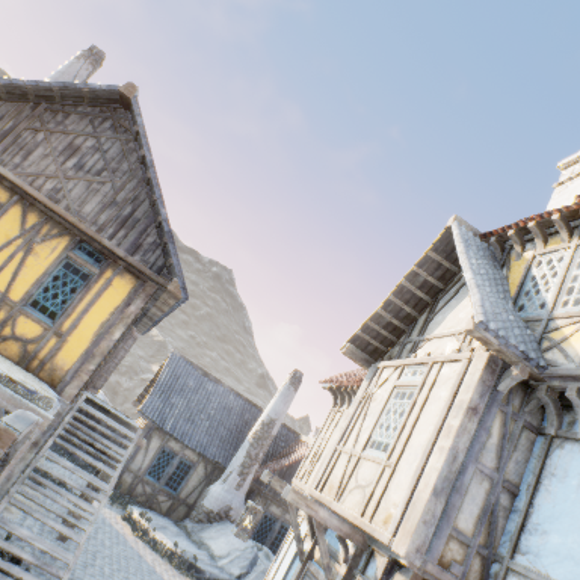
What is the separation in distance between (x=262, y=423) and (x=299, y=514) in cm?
748

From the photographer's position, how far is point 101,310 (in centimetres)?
1019

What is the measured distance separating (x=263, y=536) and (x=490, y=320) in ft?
58.7

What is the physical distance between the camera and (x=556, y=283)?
770 cm

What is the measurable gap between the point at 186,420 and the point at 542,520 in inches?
679

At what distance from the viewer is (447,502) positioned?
6502mm

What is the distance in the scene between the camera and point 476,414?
6.91m

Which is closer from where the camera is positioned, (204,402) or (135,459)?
(135,459)

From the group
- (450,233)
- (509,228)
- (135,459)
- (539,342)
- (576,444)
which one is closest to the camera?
(576,444)

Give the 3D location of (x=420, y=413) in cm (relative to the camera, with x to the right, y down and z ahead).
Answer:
(210, 195, 787)

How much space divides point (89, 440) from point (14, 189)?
6108 mm

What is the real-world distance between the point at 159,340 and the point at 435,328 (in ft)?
246

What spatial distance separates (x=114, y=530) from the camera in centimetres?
1573

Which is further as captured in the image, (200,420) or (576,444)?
(200,420)

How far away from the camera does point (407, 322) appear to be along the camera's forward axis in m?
10.8

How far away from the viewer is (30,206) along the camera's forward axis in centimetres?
997

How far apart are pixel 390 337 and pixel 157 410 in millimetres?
13275

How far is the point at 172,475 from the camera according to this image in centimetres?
2085

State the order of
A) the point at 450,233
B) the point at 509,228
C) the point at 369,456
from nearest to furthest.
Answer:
the point at 369,456 → the point at 509,228 → the point at 450,233

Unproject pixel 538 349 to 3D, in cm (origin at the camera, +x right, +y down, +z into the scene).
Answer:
(361, 85, 706)

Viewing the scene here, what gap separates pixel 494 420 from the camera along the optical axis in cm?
693

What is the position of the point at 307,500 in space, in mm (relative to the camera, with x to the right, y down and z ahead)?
(258, 3053, 7280)
